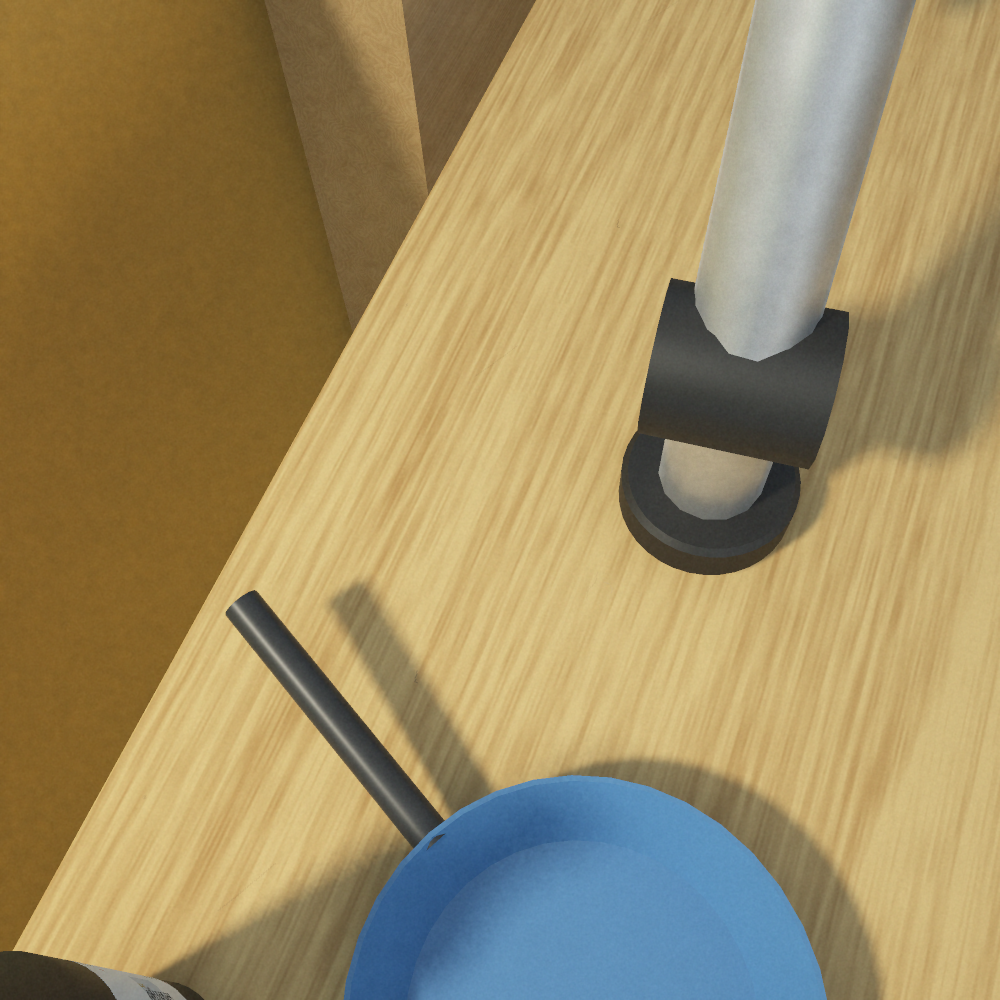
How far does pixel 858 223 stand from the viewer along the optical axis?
2.673ft

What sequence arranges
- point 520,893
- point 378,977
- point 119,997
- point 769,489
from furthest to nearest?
point 769,489, point 520,893, point 378,977, point 119,997

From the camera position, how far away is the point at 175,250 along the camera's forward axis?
912 millimetres

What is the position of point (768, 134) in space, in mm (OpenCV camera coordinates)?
(118, -161, 481)

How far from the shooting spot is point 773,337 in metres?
0.534

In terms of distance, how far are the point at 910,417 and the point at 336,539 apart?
1.287 ft

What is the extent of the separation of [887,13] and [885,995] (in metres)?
0.481

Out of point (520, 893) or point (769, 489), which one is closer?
point (520, 893)

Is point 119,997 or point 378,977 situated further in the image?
point 378,977

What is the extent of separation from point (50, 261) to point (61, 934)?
444mm

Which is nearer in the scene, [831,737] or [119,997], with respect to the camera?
[119,997]

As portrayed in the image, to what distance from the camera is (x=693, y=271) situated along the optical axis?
800 millimetres

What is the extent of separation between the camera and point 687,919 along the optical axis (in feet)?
1.949

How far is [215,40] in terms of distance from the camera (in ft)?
2.855

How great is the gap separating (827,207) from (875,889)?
368 millimetres

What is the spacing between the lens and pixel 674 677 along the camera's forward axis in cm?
66.1

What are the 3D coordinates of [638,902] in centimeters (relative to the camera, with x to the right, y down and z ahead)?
(7.6, 22.0, 59.9)

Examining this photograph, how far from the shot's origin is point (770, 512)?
2.200 ft

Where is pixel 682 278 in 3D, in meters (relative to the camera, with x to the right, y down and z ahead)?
(0.133, -0.161, 0.798)

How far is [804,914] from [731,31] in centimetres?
69.3

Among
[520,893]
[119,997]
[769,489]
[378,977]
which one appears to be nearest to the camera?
[119,997]

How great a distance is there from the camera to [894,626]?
26.42 inches

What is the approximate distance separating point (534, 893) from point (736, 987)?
0.381ft
